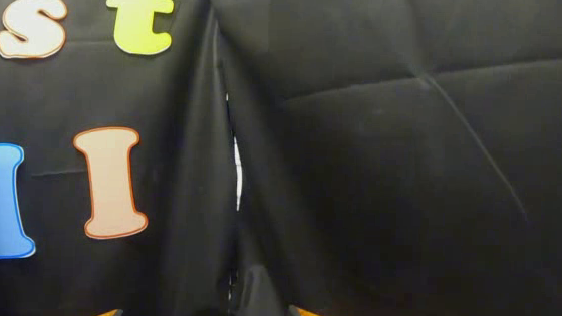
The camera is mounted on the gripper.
So how far away from us is the surface at (310,72) in this picture? [centimeters] Reply in plain English. About 58.0 centimetres from the camera.
Depth check: which is nearer the camera, the surface at (88,285) or the surface at (348,149)? Reply in plain English. Going with the surface at (348,149).
Distance of the surface at (99,261) from the lens? [centimeters] Reply in plain English. Estimated at 69.3 centimetres.
From the camera's point of view, which is nearer: the surface at (74,280) or the surface at (128,24)? Reply in plain English. The surface at (74,280), I think.
